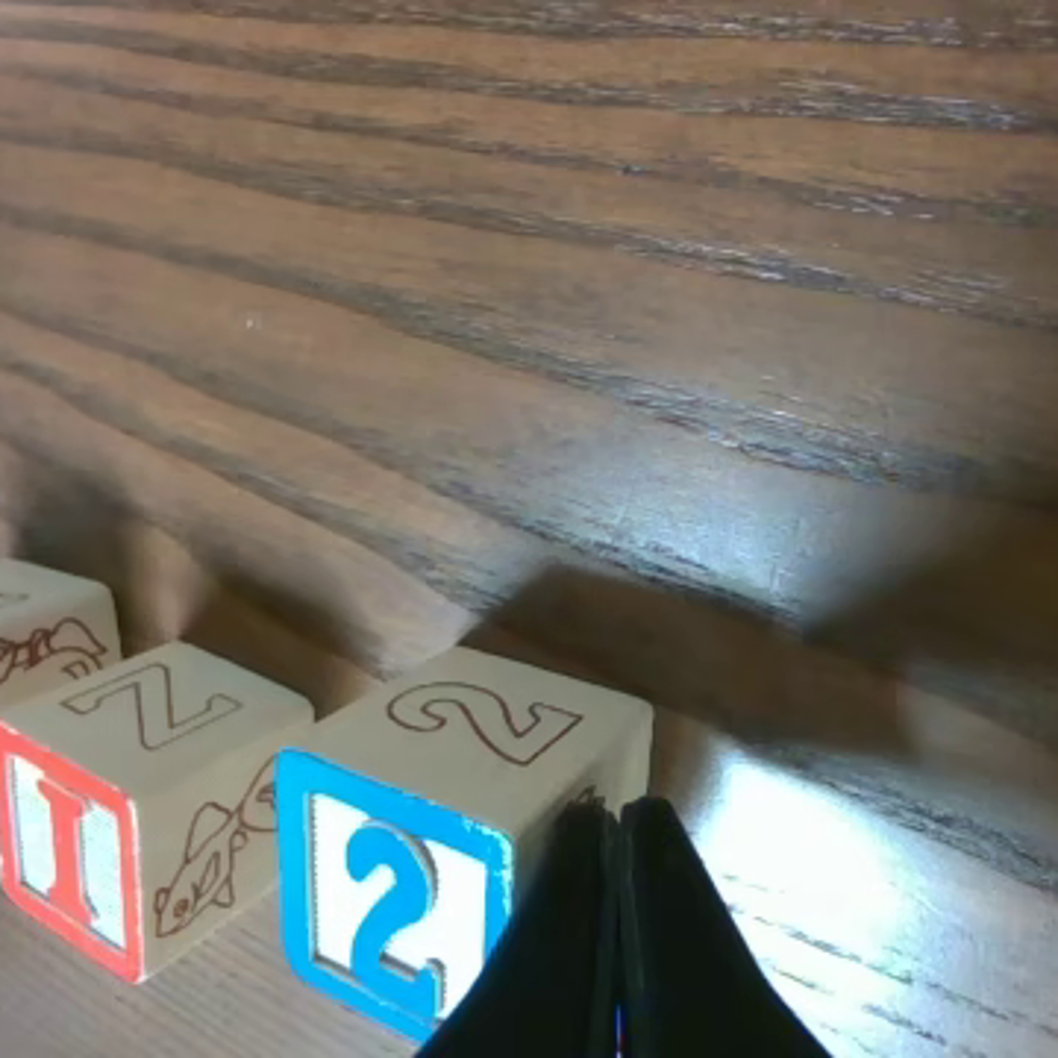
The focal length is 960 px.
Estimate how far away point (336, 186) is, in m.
0.115
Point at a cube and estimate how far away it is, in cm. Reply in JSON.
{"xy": [427, 783], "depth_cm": 9.2}
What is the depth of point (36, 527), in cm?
16.1
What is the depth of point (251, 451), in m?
0.132
